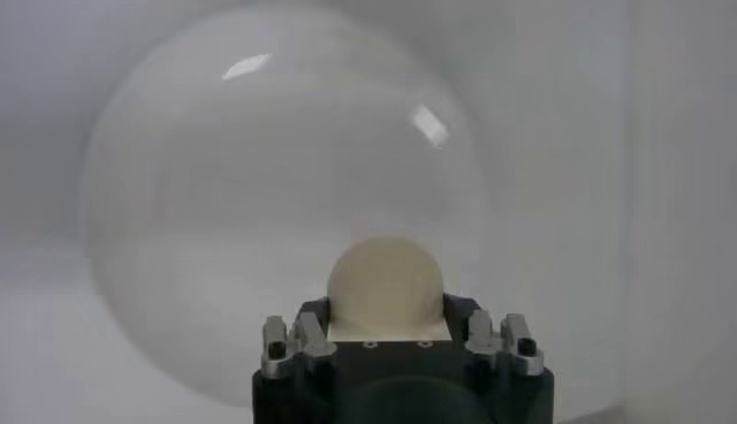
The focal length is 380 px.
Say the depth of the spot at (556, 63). In this image, the depth of the spot at (556, 63) is roughly 37.3 cm.
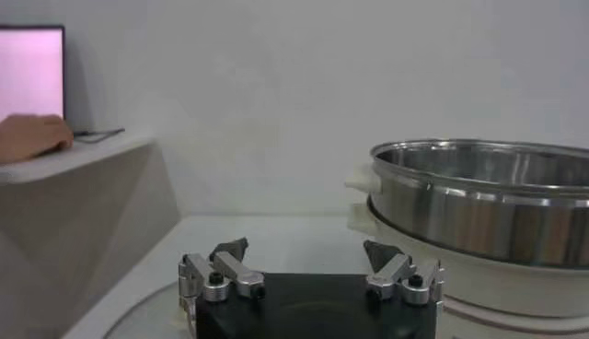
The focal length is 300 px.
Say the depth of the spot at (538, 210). In this image, the depth of the spot at (538, 210) is roughly 25.7 cm.
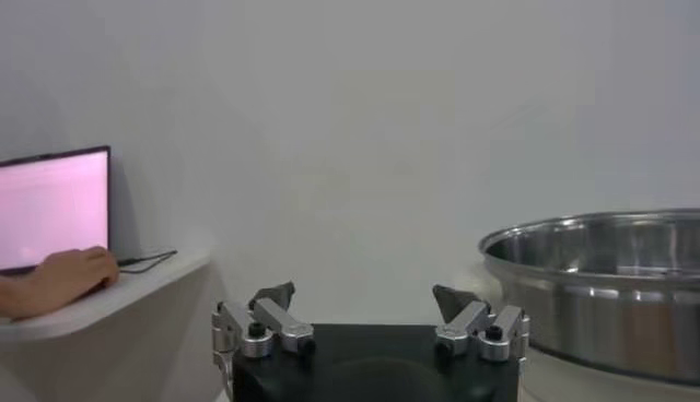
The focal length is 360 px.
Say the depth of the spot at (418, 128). In this image, the depth of the spot at (418, 128) is roughly 66.2 cm.
